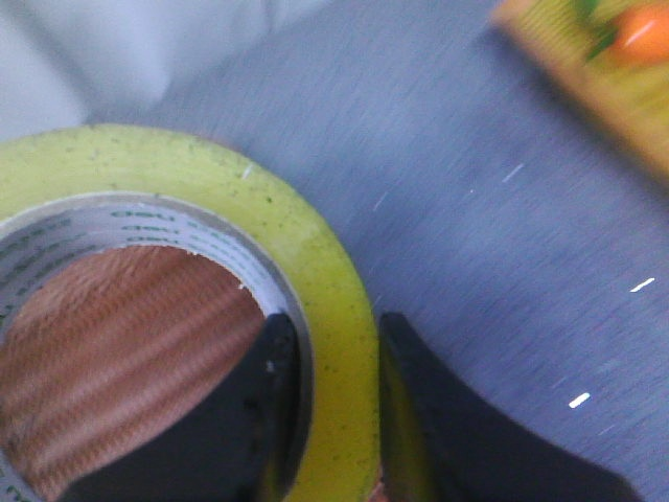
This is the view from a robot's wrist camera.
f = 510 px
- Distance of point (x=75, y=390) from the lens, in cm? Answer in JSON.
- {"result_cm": 30.6}
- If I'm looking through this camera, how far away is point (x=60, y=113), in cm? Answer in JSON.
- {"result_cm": 36.4}
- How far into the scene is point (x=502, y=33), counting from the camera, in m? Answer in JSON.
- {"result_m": 0.398}
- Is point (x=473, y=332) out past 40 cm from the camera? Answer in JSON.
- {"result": false}
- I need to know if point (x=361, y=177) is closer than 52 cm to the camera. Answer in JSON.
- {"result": true}
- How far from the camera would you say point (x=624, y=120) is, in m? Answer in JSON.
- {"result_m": 0.345}
